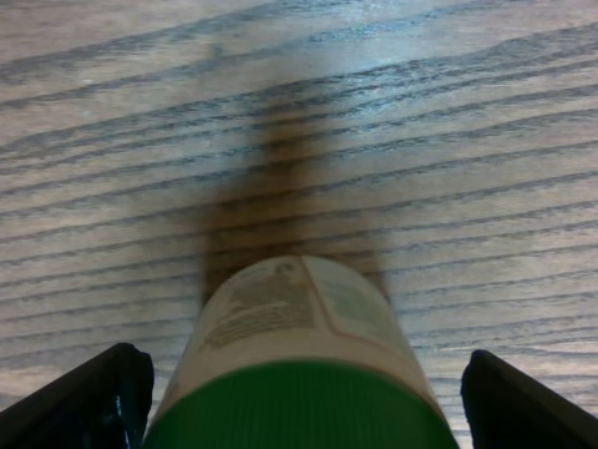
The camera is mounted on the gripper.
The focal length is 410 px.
Of point [148, 334] and point [586, 72], which lies nearer to the camera? Answer in a sentence.
In this photo, of point [148, 334] and point [586, 72], the one closer to the camera is point [586, 72].
Which sits in front relative to the camera, point [467, 388] or point [142, 75]? Answer in a sentence.
Looking at point [467, 388] and point [142, 75], the camera sits closer to point [467, 388].
what is distance of point [120, 150] to the camera
[metres] Answer in a sentence.
Point [120, 150] sits 0.124 m from the camera.
